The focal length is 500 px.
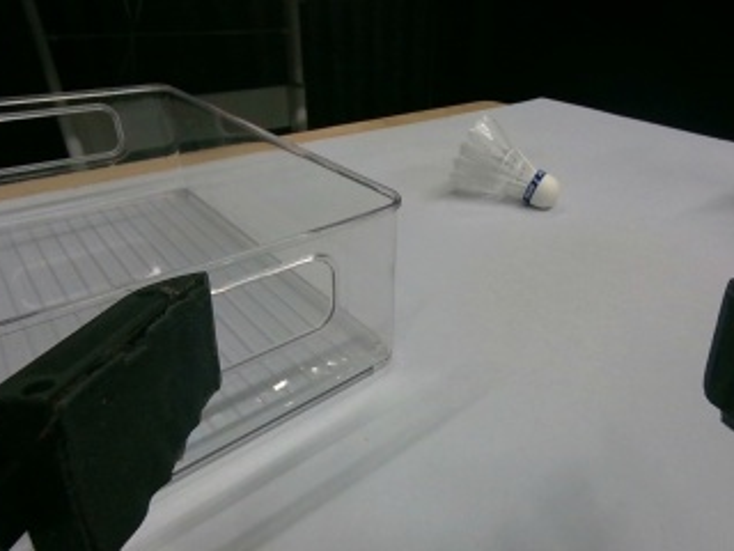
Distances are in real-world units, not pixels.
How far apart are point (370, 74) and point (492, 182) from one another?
1.571 m

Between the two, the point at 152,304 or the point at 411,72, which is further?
the point at 411,72

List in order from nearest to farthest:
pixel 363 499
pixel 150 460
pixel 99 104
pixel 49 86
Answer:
pixel 150 460, pixel 363 499, pixel 99 104, pixel 49 86

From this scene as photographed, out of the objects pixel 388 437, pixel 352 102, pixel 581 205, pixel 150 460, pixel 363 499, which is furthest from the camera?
pixel 352 102

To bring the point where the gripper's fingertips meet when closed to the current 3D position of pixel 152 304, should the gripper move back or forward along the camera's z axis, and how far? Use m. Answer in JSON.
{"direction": "back", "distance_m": 0.036}

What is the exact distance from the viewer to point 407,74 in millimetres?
1827

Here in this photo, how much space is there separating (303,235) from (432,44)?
1831mm

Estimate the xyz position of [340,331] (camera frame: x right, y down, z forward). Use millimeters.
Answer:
(-9, 21, 191)

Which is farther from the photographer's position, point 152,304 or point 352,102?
point 352,102

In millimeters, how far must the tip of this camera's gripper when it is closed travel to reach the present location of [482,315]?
150

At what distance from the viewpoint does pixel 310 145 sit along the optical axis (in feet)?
1.645

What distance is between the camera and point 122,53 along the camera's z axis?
1.609 meters

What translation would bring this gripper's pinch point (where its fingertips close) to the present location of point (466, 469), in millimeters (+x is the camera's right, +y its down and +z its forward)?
(15, 62, 64)

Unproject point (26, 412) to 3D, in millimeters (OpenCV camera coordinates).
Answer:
(-35, 14, 55)

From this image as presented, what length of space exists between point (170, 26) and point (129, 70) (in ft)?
0.621

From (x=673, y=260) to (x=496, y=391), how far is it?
0.591 feet

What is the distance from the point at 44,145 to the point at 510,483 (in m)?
1.839

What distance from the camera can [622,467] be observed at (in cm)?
17.4

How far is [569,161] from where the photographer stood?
467 mm

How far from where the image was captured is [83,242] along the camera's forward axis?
32.5 centimetres

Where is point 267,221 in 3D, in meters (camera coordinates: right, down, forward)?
(-0.056, -0.031, 0.290)

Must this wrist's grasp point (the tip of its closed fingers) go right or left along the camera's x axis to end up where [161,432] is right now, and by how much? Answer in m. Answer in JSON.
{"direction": "left", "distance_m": 0.049}

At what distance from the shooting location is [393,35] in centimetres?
174.4

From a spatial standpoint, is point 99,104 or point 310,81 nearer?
point 99,104

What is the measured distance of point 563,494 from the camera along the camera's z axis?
0.165 meters

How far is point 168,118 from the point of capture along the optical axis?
36.5 cm

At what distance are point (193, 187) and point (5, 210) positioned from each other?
12.3 cm
